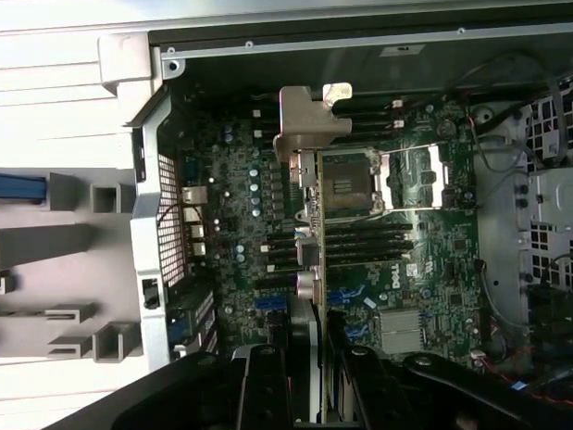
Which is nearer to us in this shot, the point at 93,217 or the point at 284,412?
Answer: The point at 284,412
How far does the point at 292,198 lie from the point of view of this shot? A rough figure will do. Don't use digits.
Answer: Three hundred eighty-two millimetres
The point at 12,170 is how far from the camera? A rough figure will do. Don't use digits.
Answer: Three hundred ninety-three millimetres
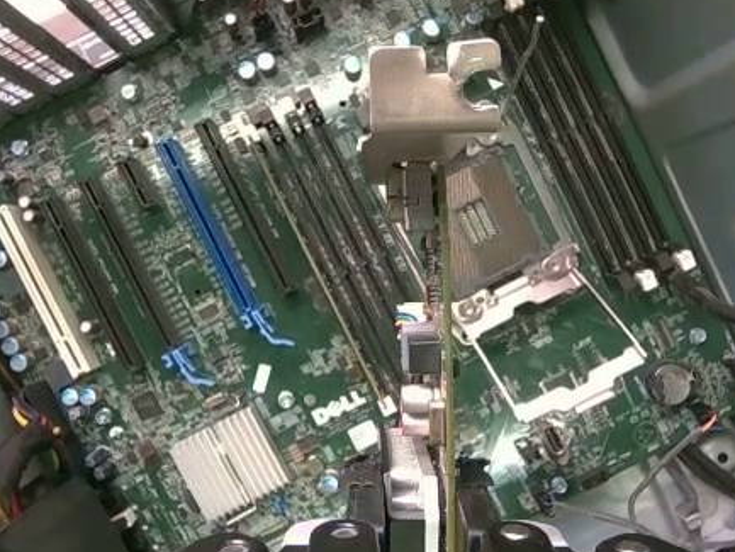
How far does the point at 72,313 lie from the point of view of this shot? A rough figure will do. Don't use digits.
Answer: Three hundred seventeen millimetres
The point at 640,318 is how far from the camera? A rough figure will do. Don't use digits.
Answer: Three hundred twenty-six millimetres
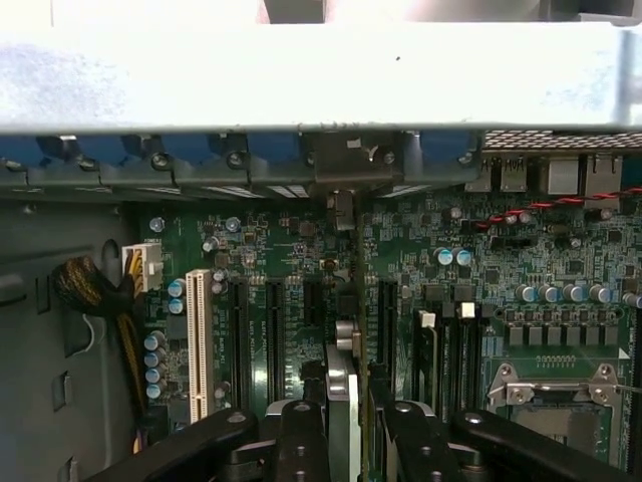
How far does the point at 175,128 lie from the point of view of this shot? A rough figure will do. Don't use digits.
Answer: Sixty-six millimetres
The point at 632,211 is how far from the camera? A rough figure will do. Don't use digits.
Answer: Two hundred thirteen millimetres
